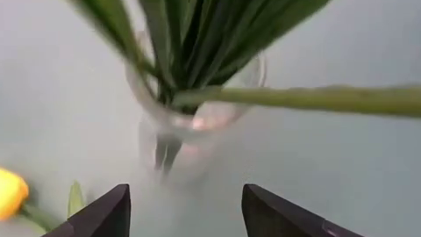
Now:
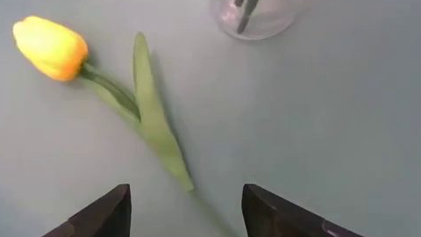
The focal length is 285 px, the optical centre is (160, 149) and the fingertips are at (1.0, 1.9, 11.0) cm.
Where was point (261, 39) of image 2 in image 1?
[182, 186]
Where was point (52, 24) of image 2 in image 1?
out of view
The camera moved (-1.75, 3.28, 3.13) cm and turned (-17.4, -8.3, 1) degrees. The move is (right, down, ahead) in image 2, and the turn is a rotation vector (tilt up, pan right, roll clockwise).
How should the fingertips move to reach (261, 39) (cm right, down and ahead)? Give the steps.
Same point in image 1: (182, 186)
Lens distortion: small
Without the rotation = (182, 186) rotated by (17.4, 8.3, -1) degrees = (225, 98)
Parallax in y = 98 - 39 = 59 px
Pixels from centre = 98 - 149 = -51 px
Depth = (focal length * move down - pixels from centre * move ahead) / parallax = (285 * 3.28 - (-51) * 3.13) / 59 = (934.8 - (-159.63)) / 59 = 1094.43 / 59 = 18.5 cm
Right of the camera = (x - centre x) * depth / focal length = (261 - 160) * 18.5 / 285 = 6.6 cm
Down from the camera = (y - centre y) * depth / focal length = (39 - 149) * 18.5 / 285 = -7.1 cm
Offset = (right, down, depth) - fingertips = (6.6, -7.1, 18.5) - (1.0, 1.9, 11.0) = (5.6, -9.0, 7.5) cm
Between the fingers? no
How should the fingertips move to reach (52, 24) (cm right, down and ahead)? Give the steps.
Same point in image 1: out of view, so can't triangulate
Estimated depth: about 17.7 cm
Right of the camera = (x - centre x) * depth / focal length = (52 - 160) * 17.7 / 285 = -6.7 cm
Down from the camera = (y - centre y) * depth / focal length = (24 - 149) * 17.7 / 285 = -7.8 cm
Offset = (right, down, depth) - fingertips = (-6.7, -7.8, 17.7) - (1.0, 1.9, 11.0) = (-7.7, -9.7, 6.7) cm
Between the fingers? no
